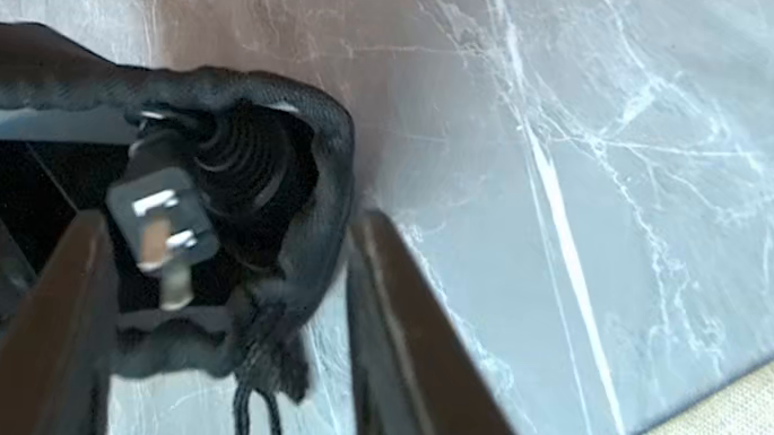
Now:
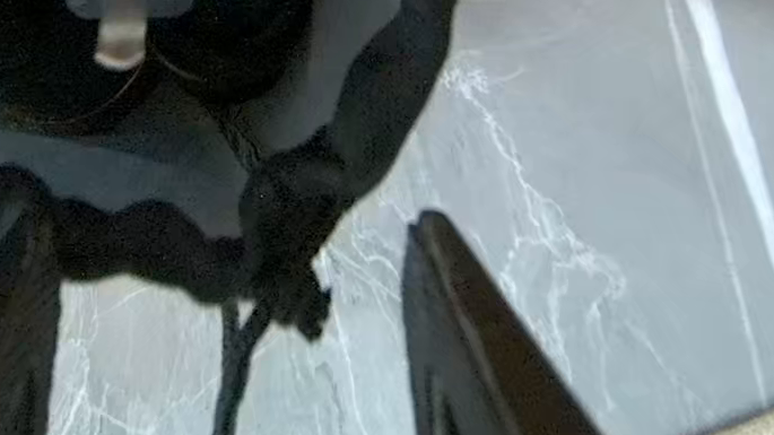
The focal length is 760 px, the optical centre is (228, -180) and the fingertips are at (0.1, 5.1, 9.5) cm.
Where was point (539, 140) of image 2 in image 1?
[456, 278]
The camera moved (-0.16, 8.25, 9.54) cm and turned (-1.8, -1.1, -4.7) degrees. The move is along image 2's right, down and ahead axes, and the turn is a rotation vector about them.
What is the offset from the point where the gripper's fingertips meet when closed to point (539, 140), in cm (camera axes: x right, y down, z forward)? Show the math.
Same point in image 1: (456, 278)
Lens distortion: small, but non-square pixels can throw off triangulation
Depth by eye: about 19.7 cm
Right of the camera: about 8.1 cm
Down from the camera: about 7.8 cm
From the fingertips = (right, down, depth) - fingertips = (8.1, 7.8, 19.7) - (0.1, 5.1, 9.5) = (8.0, 2.7, 10.2) cm
Would the fingertips close on that exact spot? no
